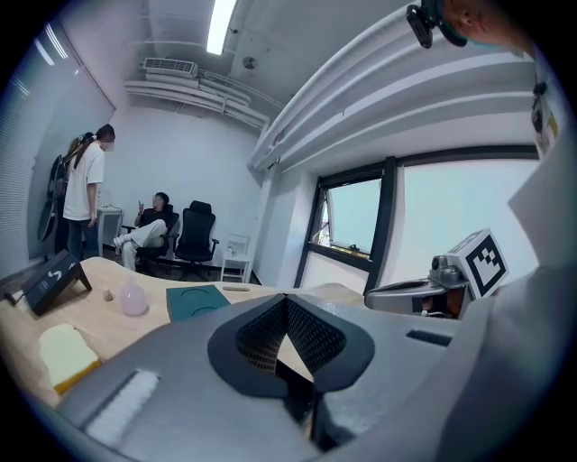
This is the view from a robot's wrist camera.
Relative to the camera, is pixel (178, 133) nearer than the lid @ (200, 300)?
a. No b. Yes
a
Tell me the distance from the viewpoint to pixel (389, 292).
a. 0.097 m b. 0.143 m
b
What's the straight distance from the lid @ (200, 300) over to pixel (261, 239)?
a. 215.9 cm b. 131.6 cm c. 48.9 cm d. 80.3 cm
a
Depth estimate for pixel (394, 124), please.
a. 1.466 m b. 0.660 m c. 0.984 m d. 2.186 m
b
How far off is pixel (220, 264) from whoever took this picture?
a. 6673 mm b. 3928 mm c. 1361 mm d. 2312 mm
d
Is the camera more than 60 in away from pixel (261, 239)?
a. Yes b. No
a
